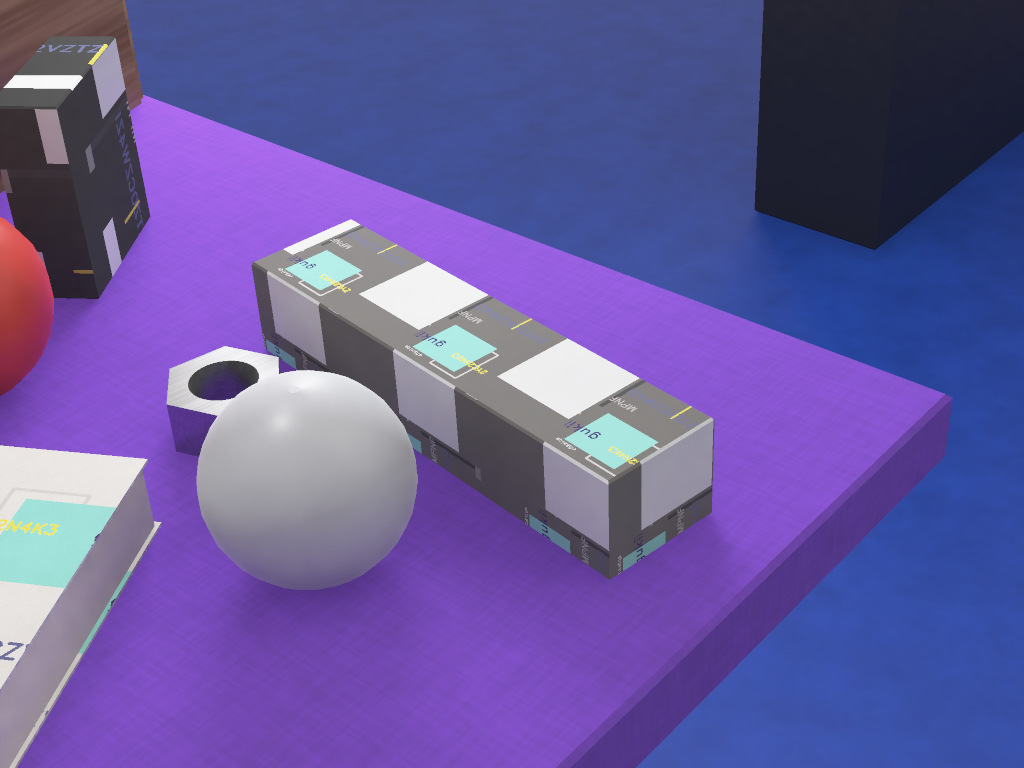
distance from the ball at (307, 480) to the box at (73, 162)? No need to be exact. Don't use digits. Two hundred twenty-seven millimetres.
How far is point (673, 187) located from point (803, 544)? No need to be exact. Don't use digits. One thousand seven hundred sixty-seven millimetres.
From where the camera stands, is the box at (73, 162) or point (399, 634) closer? Point (399, 634).
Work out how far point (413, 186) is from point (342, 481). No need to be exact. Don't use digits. One thousand eight hundred forty-nine millimetres.
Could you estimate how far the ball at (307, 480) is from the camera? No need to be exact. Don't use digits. Four hundred fifty-eight millimetres.
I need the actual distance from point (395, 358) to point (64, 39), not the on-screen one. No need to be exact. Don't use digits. Two hundred twenty-eight millimetres.
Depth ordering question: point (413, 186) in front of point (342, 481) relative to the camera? No.
